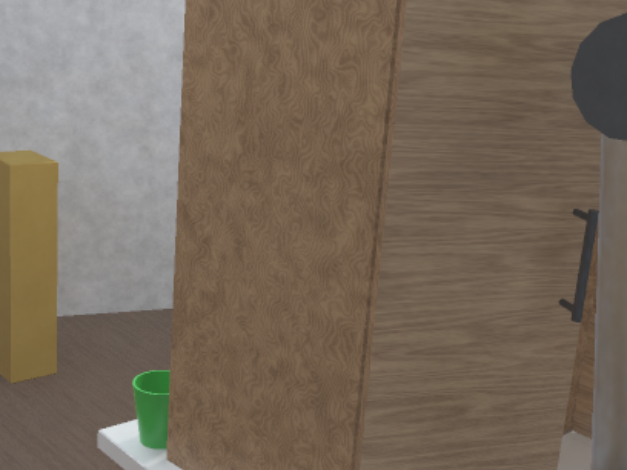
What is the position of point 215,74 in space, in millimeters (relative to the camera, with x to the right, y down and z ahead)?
(-107, -178, 1060)

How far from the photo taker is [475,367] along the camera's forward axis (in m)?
1.00

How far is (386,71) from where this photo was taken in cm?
89.0

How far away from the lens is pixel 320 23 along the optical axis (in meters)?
0.94

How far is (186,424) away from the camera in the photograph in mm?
1192

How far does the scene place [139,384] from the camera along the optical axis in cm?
127.4

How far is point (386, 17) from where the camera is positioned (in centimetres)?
88.1

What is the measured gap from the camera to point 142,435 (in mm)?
1260

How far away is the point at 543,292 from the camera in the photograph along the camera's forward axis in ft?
3.28

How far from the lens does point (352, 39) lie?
35.96 inches
